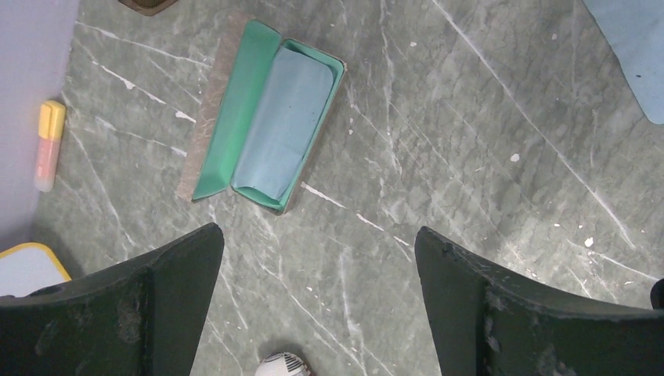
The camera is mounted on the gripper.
Ignoring left-right and up-down, how far ahead of the fingers along the gripper's axis is the open case seen at column 267, row 126?
Answer:
about 6.8 inches
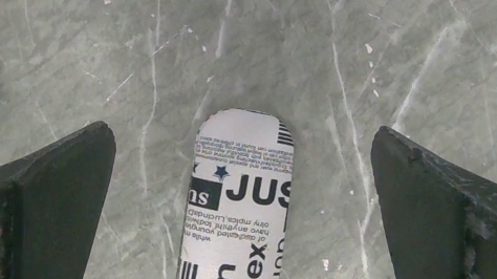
Ignoring left-right and up-down, how far ahead of the fingers along the gripper's axis is the grey lettered pouch?
Answer:
about 0.6 inches
